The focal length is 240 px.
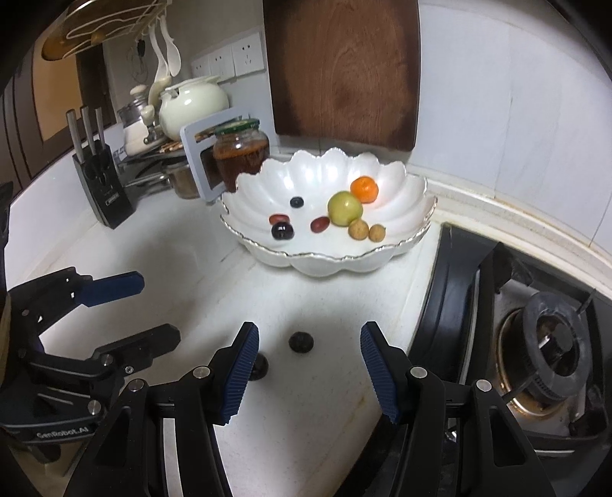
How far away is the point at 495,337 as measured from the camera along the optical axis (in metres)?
0.178

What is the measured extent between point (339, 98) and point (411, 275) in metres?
0.291

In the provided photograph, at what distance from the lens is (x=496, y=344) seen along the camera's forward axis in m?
0.173

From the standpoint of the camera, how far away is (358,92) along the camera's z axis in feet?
0.941

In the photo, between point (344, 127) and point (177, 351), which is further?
point (344, 127)

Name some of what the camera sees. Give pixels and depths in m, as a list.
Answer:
- dark berry (301,341): 0.205 m

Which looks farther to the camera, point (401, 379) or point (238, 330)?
point (238, 330)

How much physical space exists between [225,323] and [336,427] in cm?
15.5

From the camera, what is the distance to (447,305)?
0.223m

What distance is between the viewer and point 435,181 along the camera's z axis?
1.134 feet

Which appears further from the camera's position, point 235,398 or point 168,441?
point 168,441

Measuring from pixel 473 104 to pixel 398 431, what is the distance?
413 mm

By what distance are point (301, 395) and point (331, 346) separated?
5.4cm

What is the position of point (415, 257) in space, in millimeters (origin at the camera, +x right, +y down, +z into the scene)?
(136, -7, 281)

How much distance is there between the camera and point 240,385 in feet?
0.277

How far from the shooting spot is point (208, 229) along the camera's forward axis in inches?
14.68

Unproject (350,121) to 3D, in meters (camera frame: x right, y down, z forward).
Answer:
(0.067, -0.229, 0.328)

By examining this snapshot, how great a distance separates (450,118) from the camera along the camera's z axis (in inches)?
10.30
